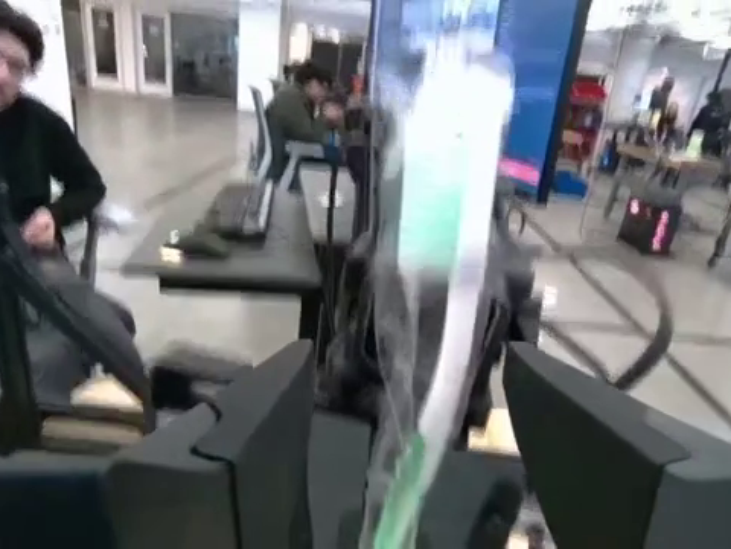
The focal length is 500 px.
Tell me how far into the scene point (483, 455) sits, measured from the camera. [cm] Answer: ~15.5cm
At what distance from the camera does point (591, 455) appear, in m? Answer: ~0.072m
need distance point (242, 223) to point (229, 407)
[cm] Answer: ~98.9cm
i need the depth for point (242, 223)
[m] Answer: ~1.024m
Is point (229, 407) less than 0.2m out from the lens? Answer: yep
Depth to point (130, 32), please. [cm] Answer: ~484.5cm
